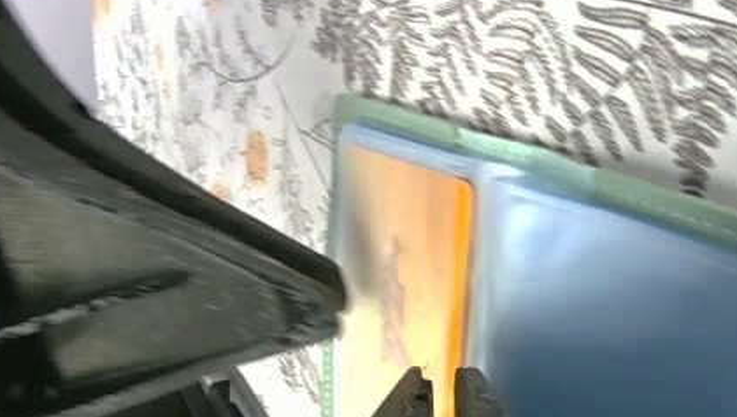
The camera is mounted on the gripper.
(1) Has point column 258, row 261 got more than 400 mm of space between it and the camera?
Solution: No
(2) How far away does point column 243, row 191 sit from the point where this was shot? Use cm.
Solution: 29.5 cm
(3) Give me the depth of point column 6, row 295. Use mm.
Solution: 177 mm
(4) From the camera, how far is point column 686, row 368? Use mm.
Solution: 107 mm
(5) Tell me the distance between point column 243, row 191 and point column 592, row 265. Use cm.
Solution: 19.2 cm
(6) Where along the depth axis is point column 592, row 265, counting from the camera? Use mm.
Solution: 123 mm
